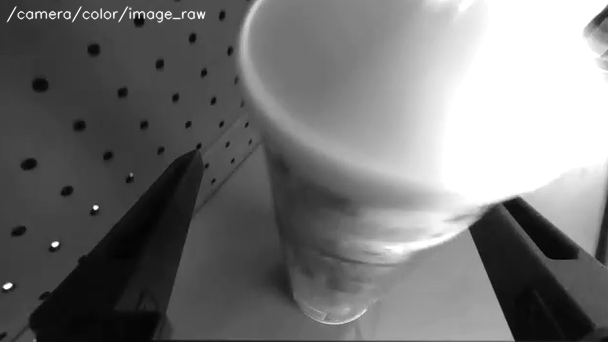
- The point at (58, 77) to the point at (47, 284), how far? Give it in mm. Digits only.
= 121
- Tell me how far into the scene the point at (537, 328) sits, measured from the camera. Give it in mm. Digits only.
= 78
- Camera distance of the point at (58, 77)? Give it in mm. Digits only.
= 133
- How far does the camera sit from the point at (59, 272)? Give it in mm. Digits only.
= 180
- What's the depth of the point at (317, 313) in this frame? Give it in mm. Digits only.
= 196
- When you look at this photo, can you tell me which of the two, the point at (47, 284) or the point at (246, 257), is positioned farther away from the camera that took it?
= point at (246, 257)
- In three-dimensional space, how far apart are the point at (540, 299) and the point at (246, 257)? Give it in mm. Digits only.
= 203
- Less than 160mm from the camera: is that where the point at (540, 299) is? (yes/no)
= Yes
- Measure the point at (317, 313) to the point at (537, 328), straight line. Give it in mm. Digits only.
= 137
